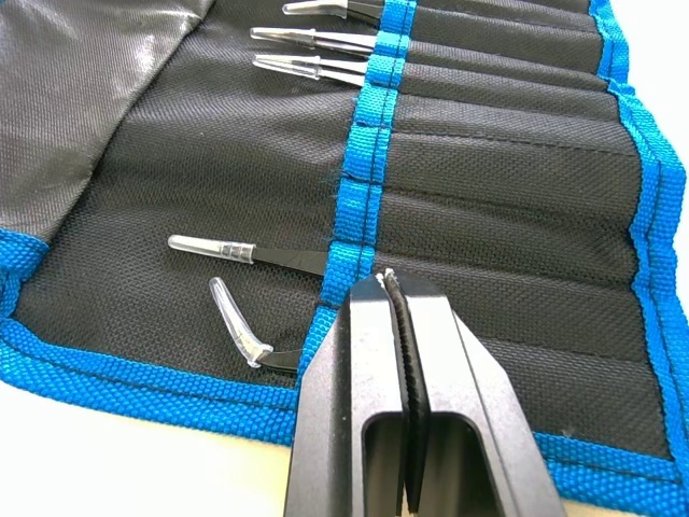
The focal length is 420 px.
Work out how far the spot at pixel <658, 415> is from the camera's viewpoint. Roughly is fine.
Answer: 94 mm
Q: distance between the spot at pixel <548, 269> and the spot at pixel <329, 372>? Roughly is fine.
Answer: 76 mm
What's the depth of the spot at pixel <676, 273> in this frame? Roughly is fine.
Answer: 112 mm
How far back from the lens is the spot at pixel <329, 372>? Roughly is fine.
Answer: 65 mm
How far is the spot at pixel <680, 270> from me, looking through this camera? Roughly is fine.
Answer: 113 mm
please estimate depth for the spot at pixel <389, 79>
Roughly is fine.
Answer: 141 mm
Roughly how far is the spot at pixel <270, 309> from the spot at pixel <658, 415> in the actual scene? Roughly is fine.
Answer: 93 mm
